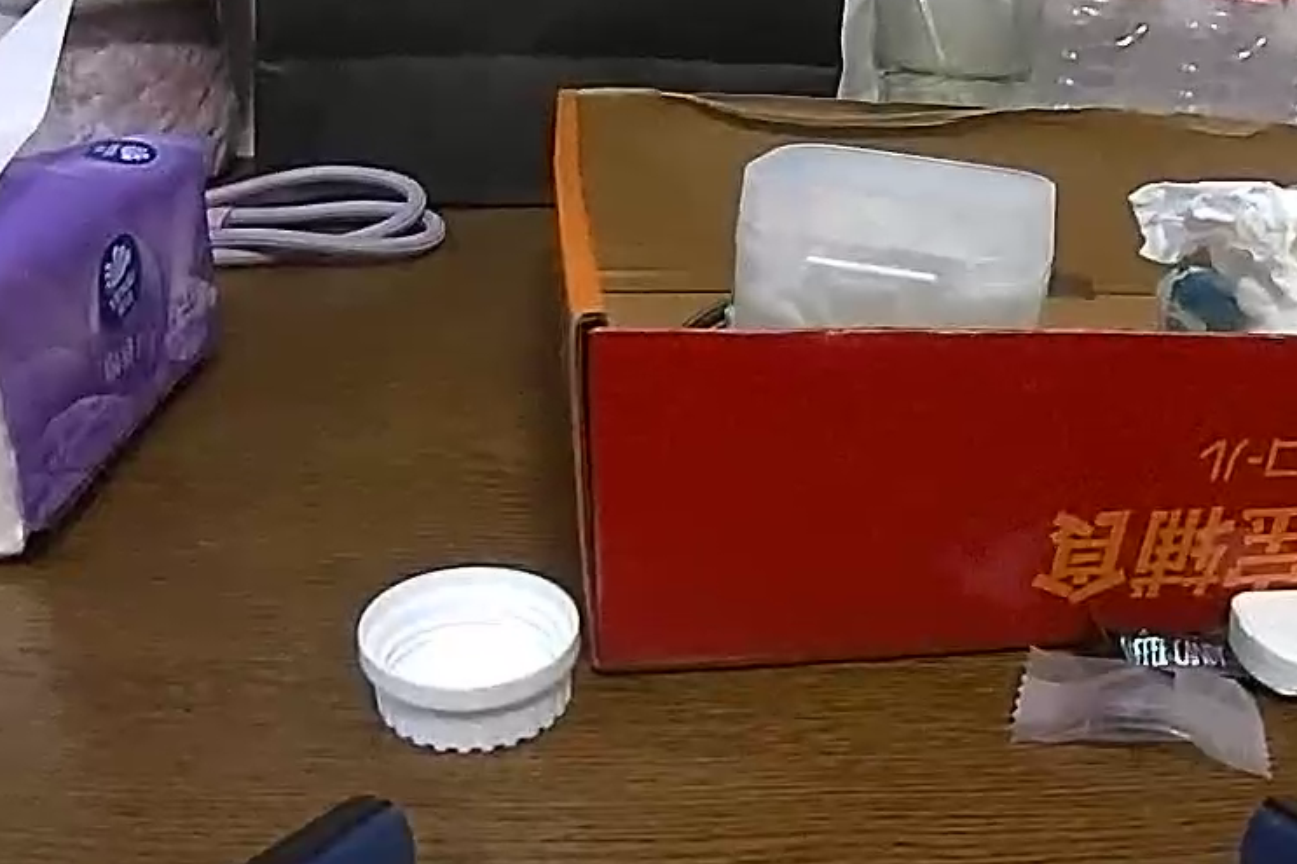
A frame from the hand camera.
In the picture, would the white bottle cap seen at (463, 653) be moved right or left to get to the box seen at (782, 494)? Format: JSON
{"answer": "right"}

Would the white bottle cap seen at (463, 653) turn out narrow enough for fingers spreading to 2 cm? Format: JSON
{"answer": false}

To get the box seen at (782, 494) onto the white bottle cap seen at (463, 653), is the required image direction down or up? Format: JSON
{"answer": "down"}

